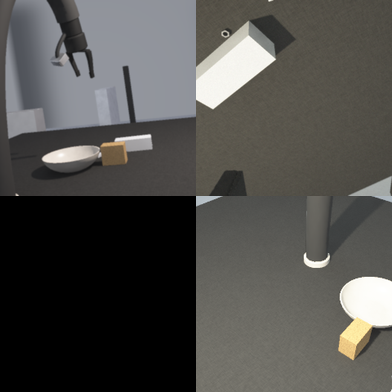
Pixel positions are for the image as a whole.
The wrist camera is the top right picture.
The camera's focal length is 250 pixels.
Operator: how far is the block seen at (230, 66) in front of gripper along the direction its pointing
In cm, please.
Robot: 24.7
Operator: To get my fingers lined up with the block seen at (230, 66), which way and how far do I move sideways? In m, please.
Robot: 0.117 to the left
